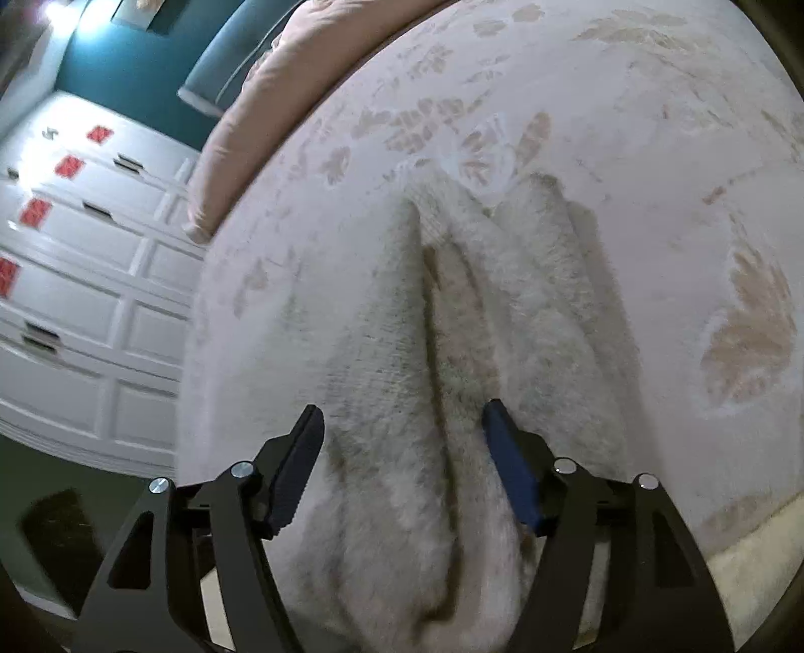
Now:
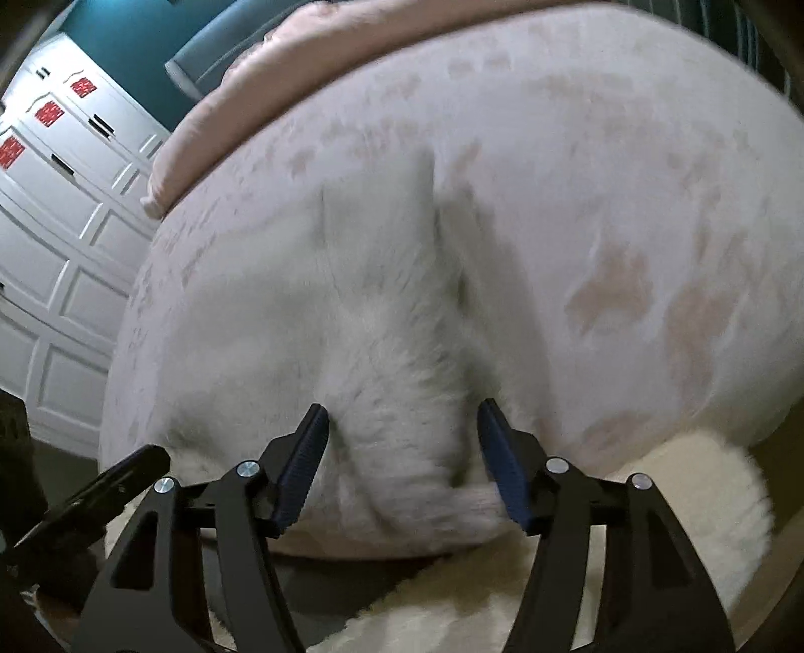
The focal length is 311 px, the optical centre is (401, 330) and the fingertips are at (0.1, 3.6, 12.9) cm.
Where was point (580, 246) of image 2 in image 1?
[710, 247]
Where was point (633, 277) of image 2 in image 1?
[776, 299]
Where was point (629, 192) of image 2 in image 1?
[745, 162]
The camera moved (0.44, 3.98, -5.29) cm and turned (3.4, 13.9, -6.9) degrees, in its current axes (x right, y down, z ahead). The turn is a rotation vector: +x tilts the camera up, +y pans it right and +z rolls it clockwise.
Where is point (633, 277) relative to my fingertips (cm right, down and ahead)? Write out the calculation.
In image 1: (776, 299)
Lens distortion: too large to triangulate
Estimated depth ≈ 14.8 cm
Right of the camera ≈ 14.1 cm
Down from the camera ≈ -3.2 cm
From the fingertips = (right, down, depth) - fingertips = (14.1, -3.2, 14.8) - (0.1, 3.6, 12.9) = (14.0, -6.8, 1.9) cm
Between the fingers? no
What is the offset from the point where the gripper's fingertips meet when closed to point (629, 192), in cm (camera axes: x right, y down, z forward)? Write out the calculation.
In image 1: (745, 162)
Lens distortion: too large to triangulate
Estimated depth ≈ 16.7 cm
Right of the camera ≈ 16.9 cm
Down from the camera ≈ -10.2 cm
From the fingertips = (right, down, depth) - fingertips = (16.9, -10.2, 16.7) - (0.1, 3.6, 12.9) = (16.8, -13.8, 3.8) cm
Between the fingers? no
